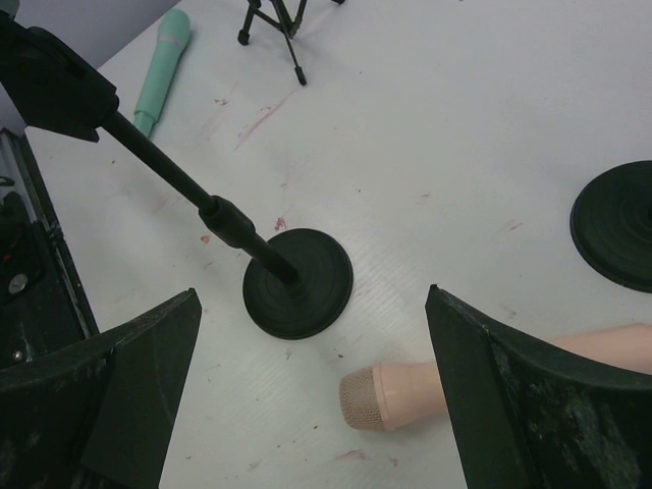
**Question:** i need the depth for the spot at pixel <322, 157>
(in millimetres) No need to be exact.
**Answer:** around 450 mm

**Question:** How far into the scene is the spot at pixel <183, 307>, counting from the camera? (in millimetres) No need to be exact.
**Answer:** around 134 mm

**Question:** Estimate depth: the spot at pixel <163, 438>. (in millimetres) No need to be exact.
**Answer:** around 116 mm

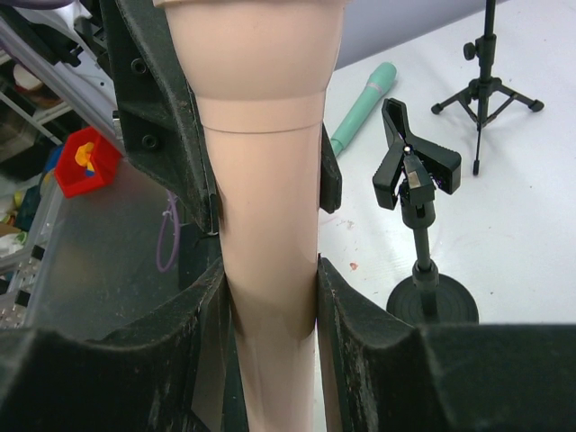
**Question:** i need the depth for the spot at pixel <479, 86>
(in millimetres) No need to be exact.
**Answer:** around 498 mm

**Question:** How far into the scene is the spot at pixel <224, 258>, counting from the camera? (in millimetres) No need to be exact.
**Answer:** around 117 mm

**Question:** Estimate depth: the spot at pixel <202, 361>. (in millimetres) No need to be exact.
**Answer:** around 85 mm

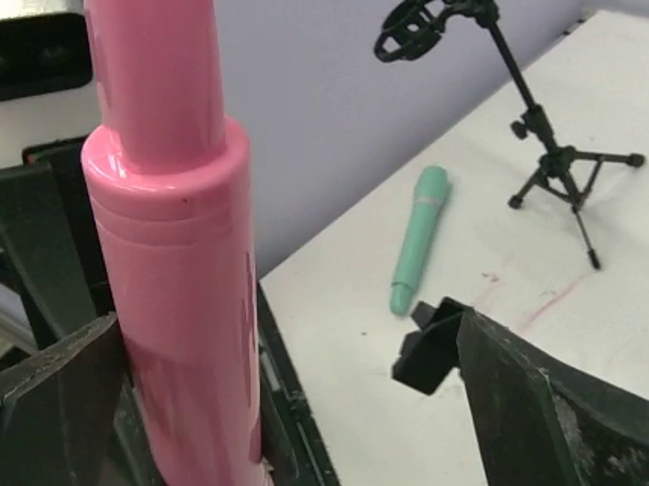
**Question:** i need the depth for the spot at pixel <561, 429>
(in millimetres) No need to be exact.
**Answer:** around 90 mm

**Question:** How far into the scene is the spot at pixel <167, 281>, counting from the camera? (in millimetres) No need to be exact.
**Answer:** around 113 mm

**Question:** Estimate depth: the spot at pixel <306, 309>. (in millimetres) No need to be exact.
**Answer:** around 895 mm

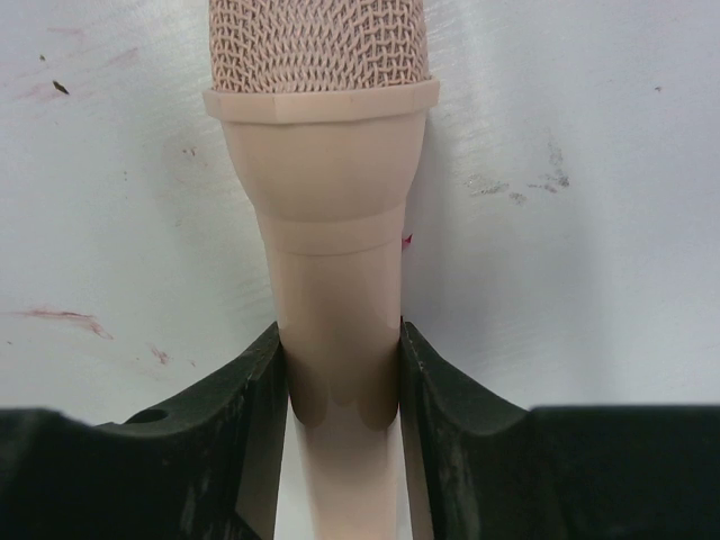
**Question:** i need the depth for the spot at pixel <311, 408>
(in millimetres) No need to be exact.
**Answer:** around 126 mm

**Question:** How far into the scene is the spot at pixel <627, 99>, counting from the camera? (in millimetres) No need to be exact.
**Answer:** around 119 mm

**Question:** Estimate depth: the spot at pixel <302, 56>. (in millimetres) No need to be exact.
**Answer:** around 79 mm

